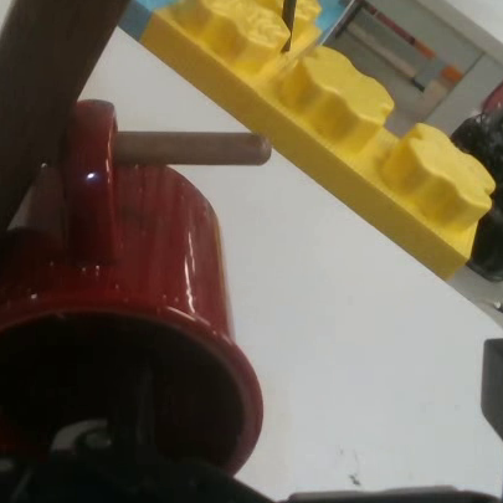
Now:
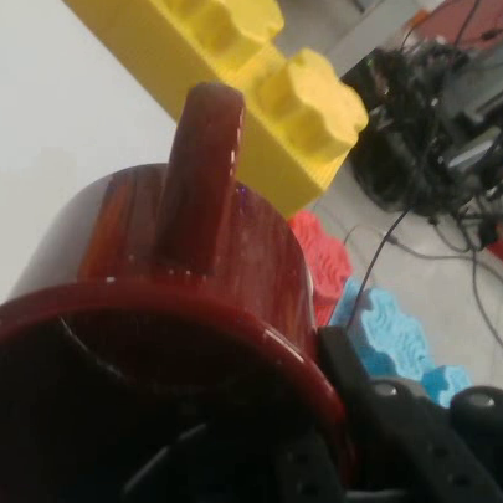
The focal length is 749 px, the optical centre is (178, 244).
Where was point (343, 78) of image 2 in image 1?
hidden
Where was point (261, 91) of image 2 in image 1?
[384, 170]
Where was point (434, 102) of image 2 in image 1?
out of view
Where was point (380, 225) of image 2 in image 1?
[491, 296]
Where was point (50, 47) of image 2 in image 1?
hidden
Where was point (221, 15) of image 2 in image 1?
[337, 104]
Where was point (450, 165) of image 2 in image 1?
out of view
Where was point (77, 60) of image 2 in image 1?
hidden
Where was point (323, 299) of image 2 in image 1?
hidden
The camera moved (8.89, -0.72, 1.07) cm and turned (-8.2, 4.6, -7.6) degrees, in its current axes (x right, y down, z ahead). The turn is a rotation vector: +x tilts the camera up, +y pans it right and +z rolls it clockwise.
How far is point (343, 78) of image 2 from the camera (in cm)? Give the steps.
In image 1: hidden, so can't triangulate
Depth by eye ≈ 188.2 cm
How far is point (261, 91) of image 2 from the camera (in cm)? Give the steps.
In image 1: (384, 170)
Lens distortion: small
With the camera's turn undone = (384, 170) rotated by (8.2, -4.6, 7.6) degrees = (339, 87)
Shift in x = 339 − 261 = 78 px
Pixels from centre = 339 − 178 = 161 px
Depth = (focal length × move right − pixels from centre × move ahead) / shift = (749 × 8.89 − 161 × 1.07) / 78 = (6658.61 − 172.27) / 78 = 6486.34 / 78 = 83.2 cm
